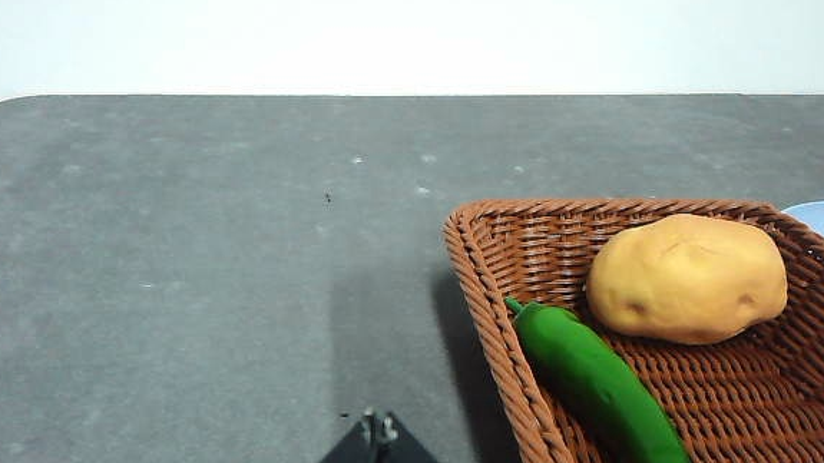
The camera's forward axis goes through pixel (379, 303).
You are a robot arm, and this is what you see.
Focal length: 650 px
Query: In mm, what is the displacement from the camera's optical center to the potato? Use the axes x forward, y left, z up.
Result: (300, -143, 11)
Query: The camera defines the axes x forward, y left, z up. What's the position of the chili pepper relative to it in mm?
Result: (271, -86, -30)
